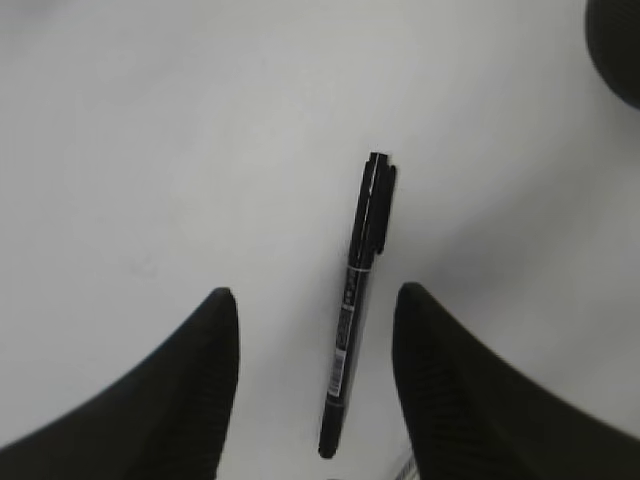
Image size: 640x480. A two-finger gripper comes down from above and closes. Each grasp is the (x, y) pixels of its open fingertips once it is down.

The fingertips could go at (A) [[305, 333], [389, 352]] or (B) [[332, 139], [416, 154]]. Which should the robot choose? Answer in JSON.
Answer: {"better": "A", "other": "slips"}

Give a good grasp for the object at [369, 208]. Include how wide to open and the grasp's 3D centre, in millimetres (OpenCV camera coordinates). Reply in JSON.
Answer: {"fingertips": [[316, 303], [388, 317]], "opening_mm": 32, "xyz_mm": [13, 39, 216]}

